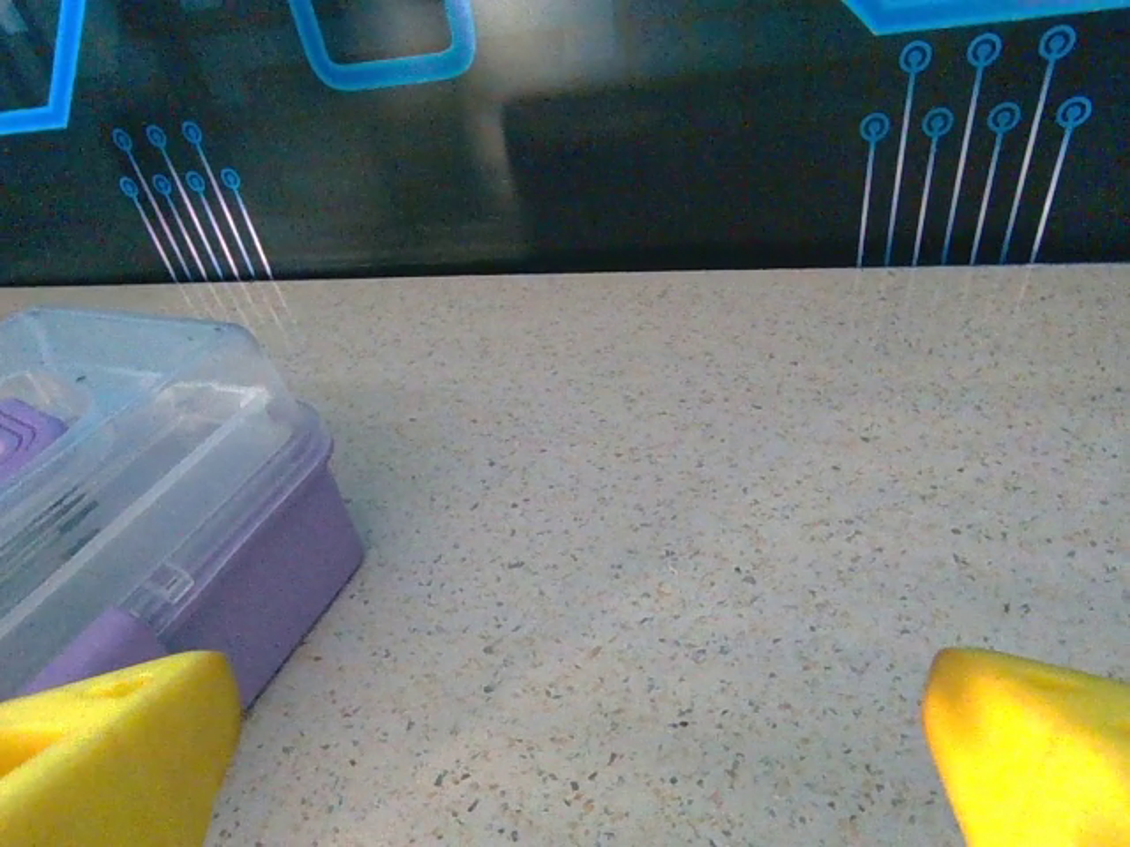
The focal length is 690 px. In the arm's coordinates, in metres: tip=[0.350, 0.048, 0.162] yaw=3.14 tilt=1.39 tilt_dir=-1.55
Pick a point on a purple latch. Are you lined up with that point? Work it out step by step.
Purple latch: pixel (29, 431)
Spot straight below the gripper: below the image
Error right in the image ≈ -0.186 m
Error up in the image ≈ 0.130 m
Image right, in the arm's axes = (cos(yaw), sin(yaw)) = (cos(3.14), sin(3.14)) = (-1.000, 0.002)
Image up, in the arm's axes = (-sin(yaw), cos(yaw)) = (-0.002, -1.000)
Move = error right × image right + error up × image up = -0.186 × (-1.000, 0.002) + 0.130 × (-0.002, -1.000) = (0.186, -0.130) m
New position = tip + move = (0.350, 0.048) + (0.186, -0.130) = (0.536, -0.082) m
Distance to move = √(0.186² + (-0.130)²) = 0.227 m
Lined up (within 0.02 m)? 0.227 ≥ 0.02, so no
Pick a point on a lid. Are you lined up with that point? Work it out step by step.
Lid: pixel (150, 431)
Spot straight below the gripper: below the image
Error right in the image ≈ -0.154 m
Error up in the image ≈ 0.139 m
Image right, in the arm's axes = (cos(yaw), sin(yaw)) = (cos(3.14), sin(3.14)) = (-1.000, 0.002)
Image up, in the arm's axes = (-sin(yaw), cos(yaw)) = (-0.002, -1.000)
Move = error right × image right + error up × image up = -0.154 × (-1.000, 0.002) + 0.139 × (-0.002, -1.000) = (0.154, -0.139) m
New position = tip + move = (0.350, 0.048) + (0.154, -0.139) = (0.504, -0.091) m
Distance to move = √(0.154² + (-0.139)²) = 0.207 m
Lined up (within 0.02 m)? 0.207 ≥ 0.02, so no
